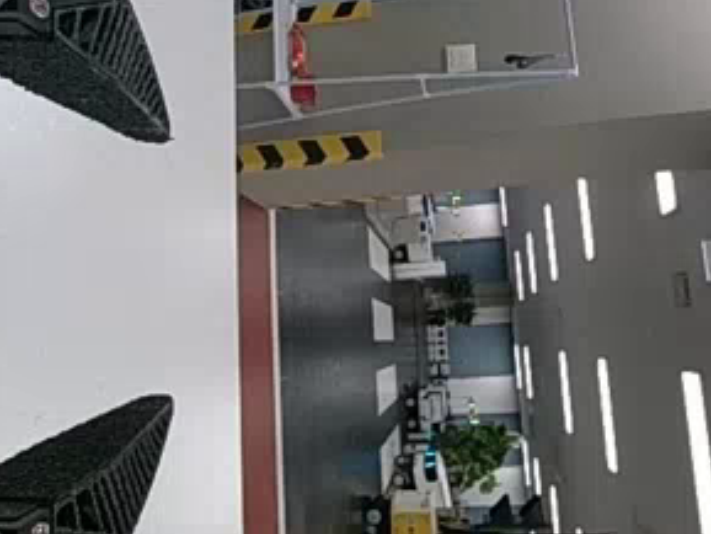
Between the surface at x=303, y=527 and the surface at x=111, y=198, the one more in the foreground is the surface at x=111, y=198.
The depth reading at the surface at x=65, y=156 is 38 centimetres.
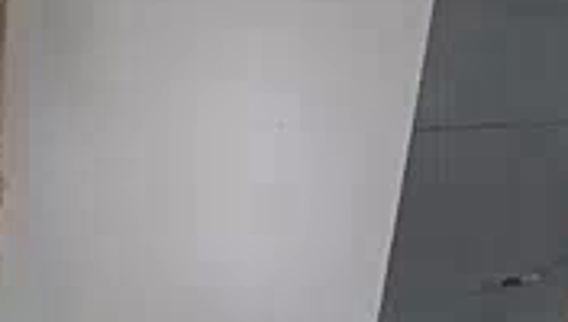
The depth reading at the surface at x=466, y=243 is 170 centimetres.
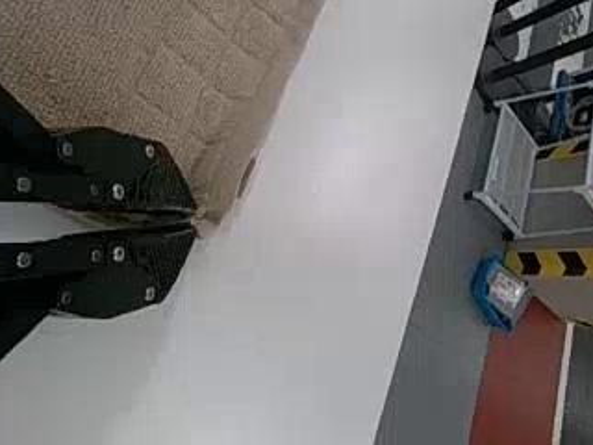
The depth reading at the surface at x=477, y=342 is 173 centimetres.
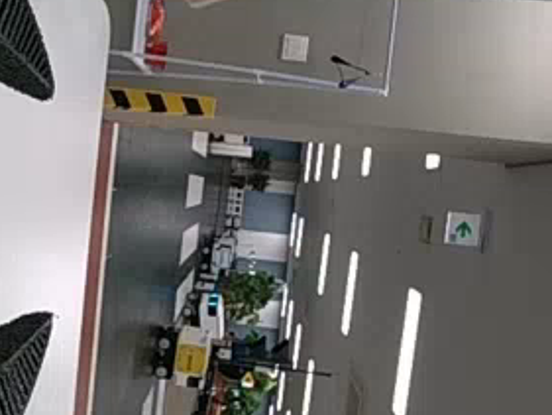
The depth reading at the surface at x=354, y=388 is 587 centimetres.
